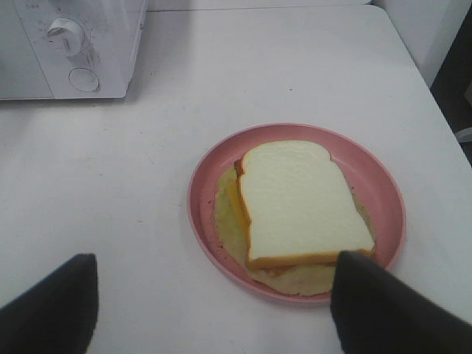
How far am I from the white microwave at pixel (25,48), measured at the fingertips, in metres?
0.443 m
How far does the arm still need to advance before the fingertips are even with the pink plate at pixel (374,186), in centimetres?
28.4 cm
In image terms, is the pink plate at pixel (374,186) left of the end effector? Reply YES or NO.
NO
